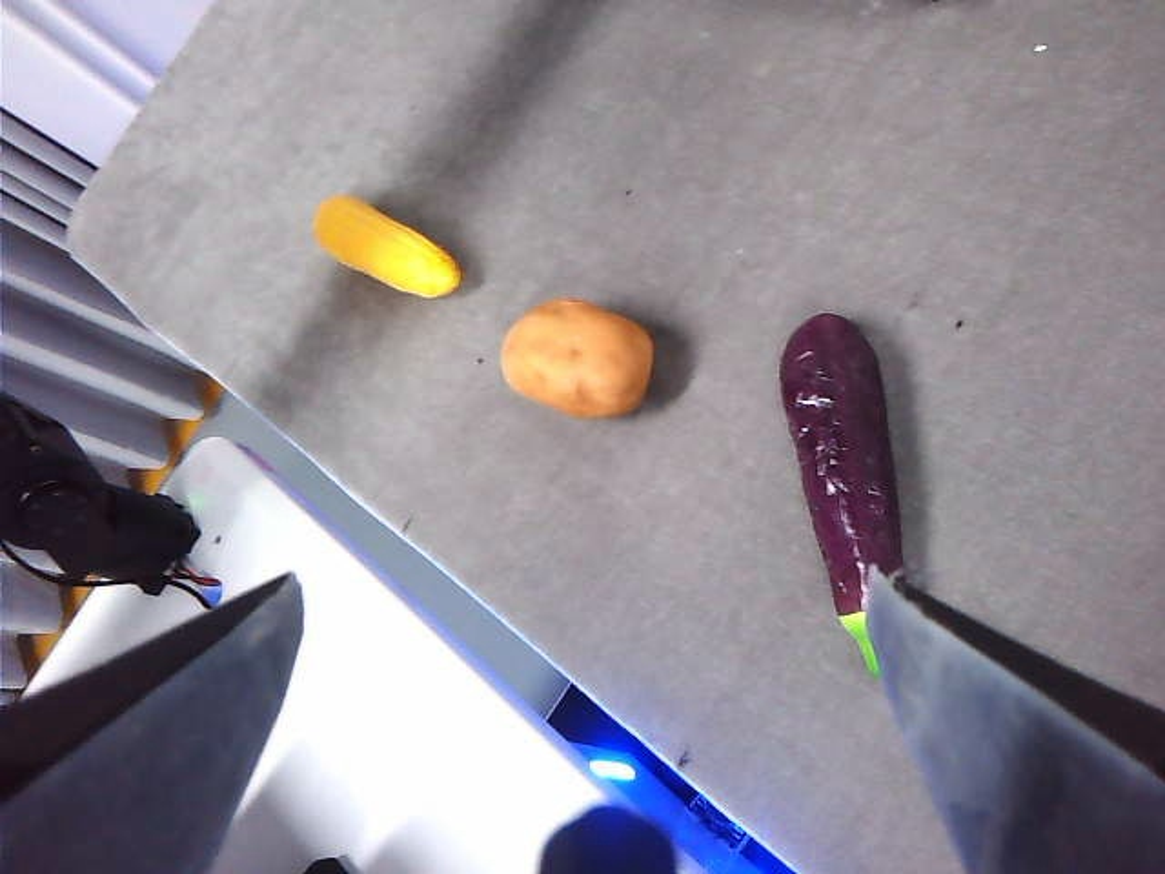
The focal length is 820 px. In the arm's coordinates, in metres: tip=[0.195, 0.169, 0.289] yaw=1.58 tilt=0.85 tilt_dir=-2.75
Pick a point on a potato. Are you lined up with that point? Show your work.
Potato: pixel (576, 355)
Where the gripper would land if lowered vertically: (830, 718)
Error right in the picture: about -0.103 m
Error up in the picture: about 0.176 m
Picture right, in the arm's axes = (cos(yaw), sin(yaw)) = (cos(1.58), sin(1.58)) = (-0.009, 1.000)
Picture up, in the arm's axes = (-sin(yaw), cos(yaw)) = (-1.000, -0.009)
Move = error right * picture right + error up * picture up = -0.103 * (-0.009, 1.000) + 0.176 * (-1.000, -0.009) = (-0.175, -0.105) m
Goal = tip + move = (0.195, 0.169) + (-0.175, -0.105) = (0.020, 0.064) m
Distance to move = sqrt((-0.175)^2 + (-0.105)^2) = 0.204 m
Lined up (within 0.02 m)? 0.204 >= 0.02, so no
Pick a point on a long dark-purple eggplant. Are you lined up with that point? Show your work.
Long dark-purple eggplant: pixel (830, 377)
Where the gripper would land if lowered vertically: (830, 718)
Error right in the picture: about 0.021 m
Error up in the picture: about 0.145 m
Picture right, in the arm's axes = (cos(yaw), sin(yaw)) = (cos(1.58), sin(1.58)) = (-0.009, 1.000)
Picture up, in the arm's axes = (-sin(yaw), cos(yaw)) = (-1.000, -0.009)
Move = error right * picture right + error up * picture up = 0.021 * (-0.009, 1.000) + 0.145 * (-1.000, -0.009) = (-0.145, 0.020) m
Goal = tip + move = (0.195, 0.169) + (-0.145, 0.020) = (0.050, 0.189) m
Distance to move = sqrt((-0.145)^2 + 0.020^2) = 0.146 m
Lined up (within 0.02 m)? 0.146 >= 0.02, so no
